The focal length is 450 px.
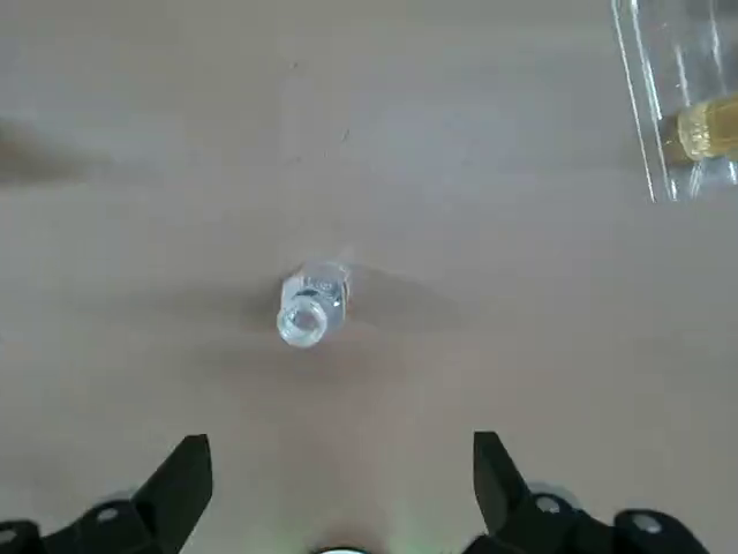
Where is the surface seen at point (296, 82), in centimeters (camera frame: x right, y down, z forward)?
(-8.8, -23.5, 53.1)

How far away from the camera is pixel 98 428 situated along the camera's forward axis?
604 millimetres

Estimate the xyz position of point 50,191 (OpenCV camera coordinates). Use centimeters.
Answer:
(-40.5, -11.1, 55.9)

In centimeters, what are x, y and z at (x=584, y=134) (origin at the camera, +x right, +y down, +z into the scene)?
(25.4, -17.2, 52.9)

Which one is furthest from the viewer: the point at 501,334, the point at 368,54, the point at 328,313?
the point at 501,334

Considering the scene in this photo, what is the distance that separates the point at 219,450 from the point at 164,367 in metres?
0.14

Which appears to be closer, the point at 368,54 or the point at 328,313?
the point at 328,313

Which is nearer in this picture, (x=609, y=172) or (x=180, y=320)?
(x=609, y=172)

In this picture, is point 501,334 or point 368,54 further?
point 501,334

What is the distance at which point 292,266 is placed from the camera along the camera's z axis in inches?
22.19

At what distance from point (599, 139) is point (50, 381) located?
0.77 metres

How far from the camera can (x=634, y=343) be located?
1.845 ft

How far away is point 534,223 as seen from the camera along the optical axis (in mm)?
545

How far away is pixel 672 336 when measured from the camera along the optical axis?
0.56 metres

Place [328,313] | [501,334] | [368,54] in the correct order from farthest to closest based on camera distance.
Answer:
1. [501,334]
2. [368,54]
3. [328,313]

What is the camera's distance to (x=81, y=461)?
61.2 cm

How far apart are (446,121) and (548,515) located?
1.609 feet

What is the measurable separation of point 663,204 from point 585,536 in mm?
550

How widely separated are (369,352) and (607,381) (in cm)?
30.8

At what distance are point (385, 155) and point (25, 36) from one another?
1.486 ft

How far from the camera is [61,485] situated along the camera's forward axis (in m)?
0.62

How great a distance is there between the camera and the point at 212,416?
1.957 ft

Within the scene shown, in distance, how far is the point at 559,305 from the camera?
55.9 centimetres
